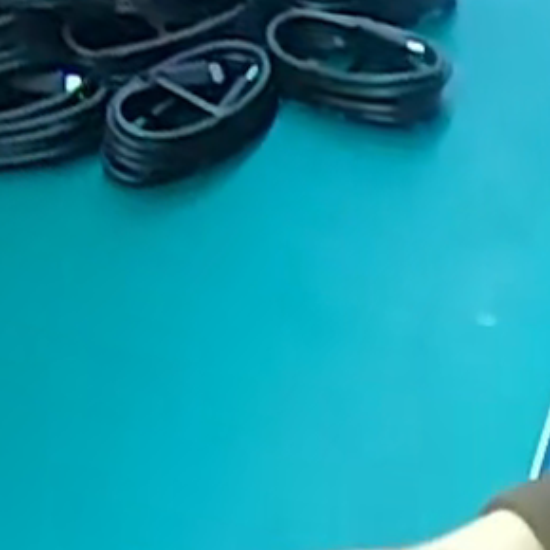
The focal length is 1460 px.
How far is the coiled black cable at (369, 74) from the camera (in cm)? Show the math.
Opposite edges: (265, 41), (443, 94)
Actual span: about 7.1 cm
Apparent span = sqrt((443 - 265)^2 + (94 - 41)^2) = 186 px
Distance = focal length * actual span / apparent span = 1460 * 7.1 / 186 = 55.7 cm
